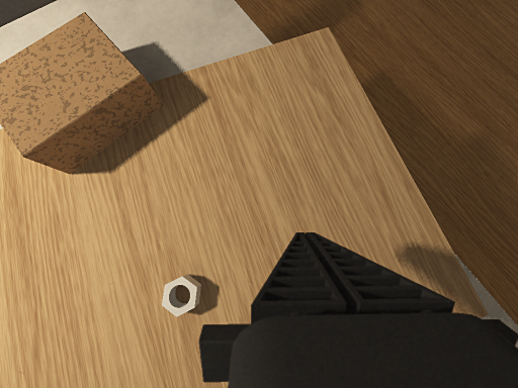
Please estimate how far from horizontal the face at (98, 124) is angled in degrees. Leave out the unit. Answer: 90
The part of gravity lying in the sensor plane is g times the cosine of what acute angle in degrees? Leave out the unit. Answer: 77
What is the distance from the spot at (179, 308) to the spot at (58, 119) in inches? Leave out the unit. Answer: 7
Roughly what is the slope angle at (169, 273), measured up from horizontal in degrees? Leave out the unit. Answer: 0
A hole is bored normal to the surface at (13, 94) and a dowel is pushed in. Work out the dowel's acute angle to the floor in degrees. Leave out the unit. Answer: 90
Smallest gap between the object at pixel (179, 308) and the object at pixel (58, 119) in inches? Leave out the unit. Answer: 6
